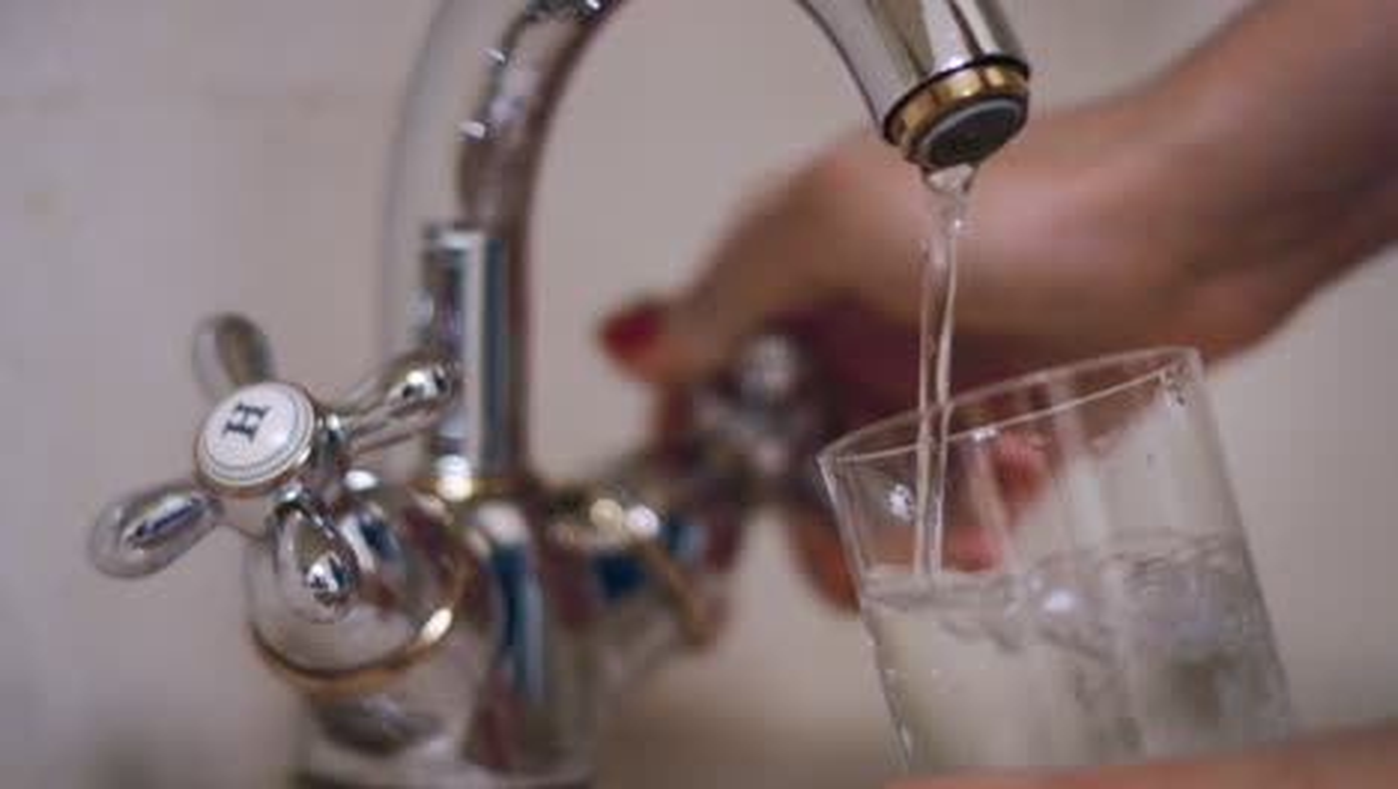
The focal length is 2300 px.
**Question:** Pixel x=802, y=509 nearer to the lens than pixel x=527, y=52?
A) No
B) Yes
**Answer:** A) No

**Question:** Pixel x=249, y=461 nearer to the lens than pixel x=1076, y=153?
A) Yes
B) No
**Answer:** A) Yes

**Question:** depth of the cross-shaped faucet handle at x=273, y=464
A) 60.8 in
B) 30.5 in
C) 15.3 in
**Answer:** C) 15.3 in

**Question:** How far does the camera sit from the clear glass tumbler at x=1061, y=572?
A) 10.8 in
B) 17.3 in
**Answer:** B) 17.3 in

